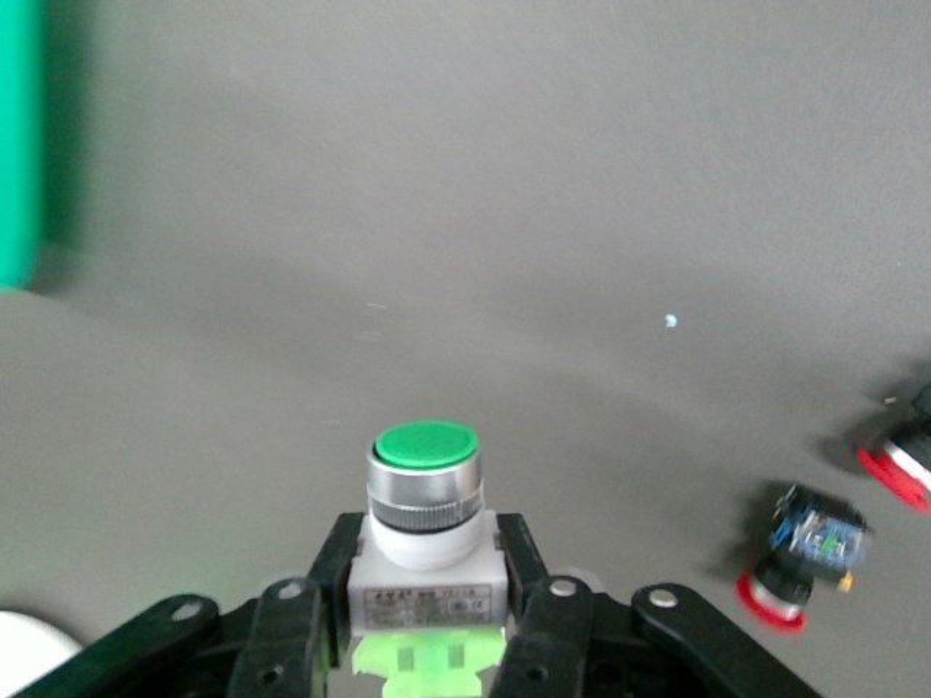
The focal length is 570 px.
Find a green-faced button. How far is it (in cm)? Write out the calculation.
Location: (415, 444)
Opposite edges: (374, 444), (477, 444)
Apparent size = 477 − 374 = 103 px
Real size ≈ 2.4 cm
Distance from the camera = focal length × real size ÷ apparent size = 570 × 2.4 ÷ 103 = 13.3 cm
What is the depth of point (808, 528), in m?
0.288
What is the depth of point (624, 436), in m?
0.316
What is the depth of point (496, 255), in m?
0.290
